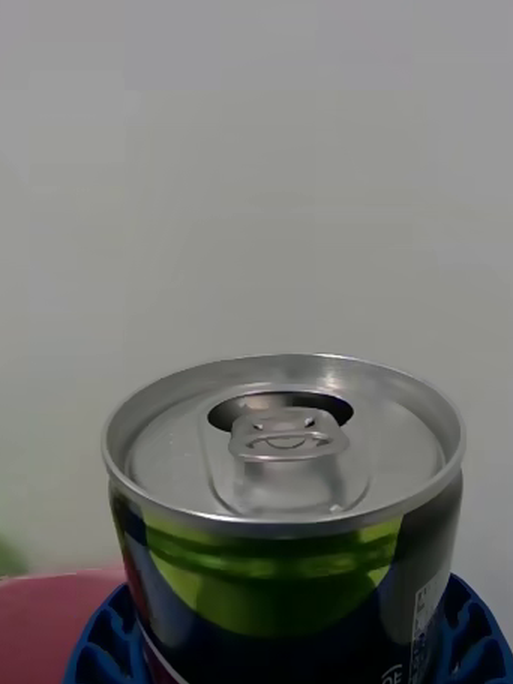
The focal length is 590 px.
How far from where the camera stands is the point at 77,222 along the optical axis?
295mm

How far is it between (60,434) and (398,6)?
0.877 ft

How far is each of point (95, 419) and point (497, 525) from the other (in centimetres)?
21.0

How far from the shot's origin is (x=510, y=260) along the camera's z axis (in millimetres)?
235

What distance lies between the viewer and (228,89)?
0.843 ft

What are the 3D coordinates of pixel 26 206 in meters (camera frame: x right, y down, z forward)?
(-0.115, -0.068, 0.306)

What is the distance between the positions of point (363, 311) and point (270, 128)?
0.285 feet

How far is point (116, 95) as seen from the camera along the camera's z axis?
27.4 cm

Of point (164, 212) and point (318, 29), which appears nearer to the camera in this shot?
point (318, 29)

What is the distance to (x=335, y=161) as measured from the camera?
0.817 feet

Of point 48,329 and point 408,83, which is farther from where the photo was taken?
point 48,329

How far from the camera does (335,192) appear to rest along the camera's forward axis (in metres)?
0.25

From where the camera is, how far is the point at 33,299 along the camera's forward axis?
0.32 meters

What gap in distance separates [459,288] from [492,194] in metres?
0.04

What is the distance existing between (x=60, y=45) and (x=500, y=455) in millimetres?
268

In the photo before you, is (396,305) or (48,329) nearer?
(396,305)

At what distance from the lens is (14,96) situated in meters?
0.29

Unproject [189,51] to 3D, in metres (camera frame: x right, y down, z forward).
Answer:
(-0.028, -0.123, 0.259)

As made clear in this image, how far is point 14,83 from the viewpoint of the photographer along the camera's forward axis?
0.29 m

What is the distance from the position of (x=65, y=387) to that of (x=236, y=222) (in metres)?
0.14

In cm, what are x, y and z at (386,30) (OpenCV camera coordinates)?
(5.0, -12.0, 23.2)
